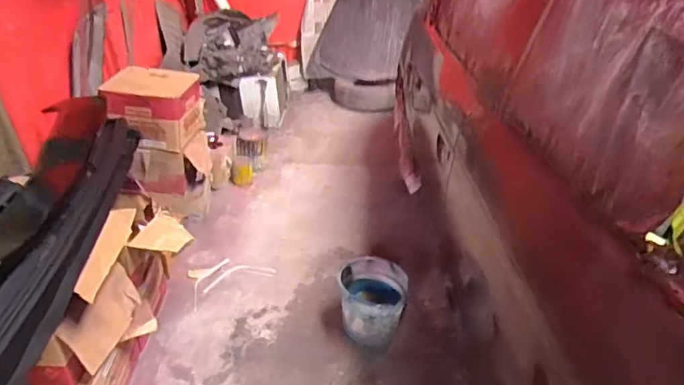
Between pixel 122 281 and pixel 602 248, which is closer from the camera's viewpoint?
pixel 602 248

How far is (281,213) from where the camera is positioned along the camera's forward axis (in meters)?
2.41

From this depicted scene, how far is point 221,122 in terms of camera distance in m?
2.78

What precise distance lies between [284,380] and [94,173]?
2.988ft

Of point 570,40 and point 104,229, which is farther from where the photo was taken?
point 104,229

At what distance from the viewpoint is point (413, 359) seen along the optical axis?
191.1 cm

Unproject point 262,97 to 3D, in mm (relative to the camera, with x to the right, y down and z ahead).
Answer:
(-433, -508, 2918)

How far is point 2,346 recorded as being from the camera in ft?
3.41

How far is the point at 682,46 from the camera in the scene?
662 mm

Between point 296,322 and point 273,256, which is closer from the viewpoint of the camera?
point 296,322

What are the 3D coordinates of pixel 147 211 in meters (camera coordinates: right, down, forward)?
(-0.637, 0.062, 1.741)

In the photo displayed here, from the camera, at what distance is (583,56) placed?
858 mm

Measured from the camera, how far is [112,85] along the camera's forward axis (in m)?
1.81

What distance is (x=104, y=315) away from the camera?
4.560ft

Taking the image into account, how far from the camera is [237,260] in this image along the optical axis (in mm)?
2219

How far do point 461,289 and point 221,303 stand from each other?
102.1 centimetres

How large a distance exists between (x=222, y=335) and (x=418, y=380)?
722 mm

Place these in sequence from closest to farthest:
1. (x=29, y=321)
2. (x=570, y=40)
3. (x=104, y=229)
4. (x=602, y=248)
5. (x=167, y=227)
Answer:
(x=602, y=248), (x=570, y=40), (x=29, y=321), (x=104, y=229), (x=167, y=227)

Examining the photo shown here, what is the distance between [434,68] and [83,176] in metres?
1.23

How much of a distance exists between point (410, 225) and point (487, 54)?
1.28m

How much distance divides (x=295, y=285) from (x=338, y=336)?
0.995 feet

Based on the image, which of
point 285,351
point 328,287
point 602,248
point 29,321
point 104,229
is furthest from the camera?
point 328,287

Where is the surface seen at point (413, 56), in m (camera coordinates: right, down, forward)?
(0.273, -0.525, 2.117)
